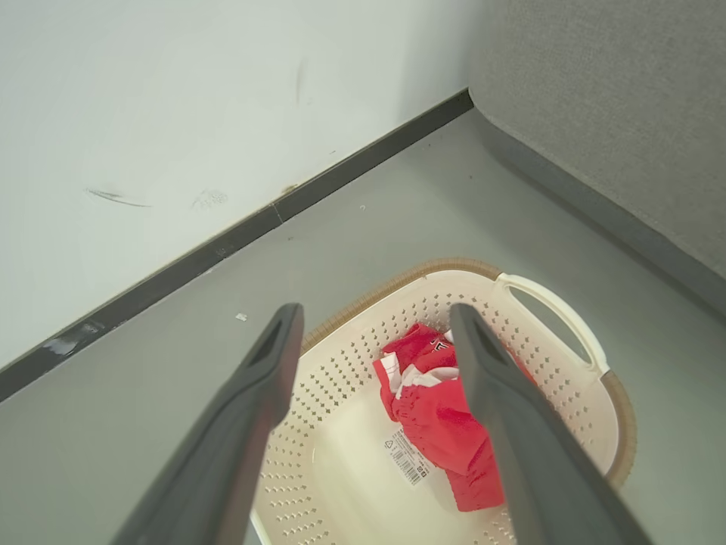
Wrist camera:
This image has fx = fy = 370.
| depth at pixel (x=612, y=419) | 260 millimetres |
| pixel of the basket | (x=356, y=362) |
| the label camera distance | 391 millimetres |
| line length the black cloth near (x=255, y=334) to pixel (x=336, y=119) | No black cloth visible |
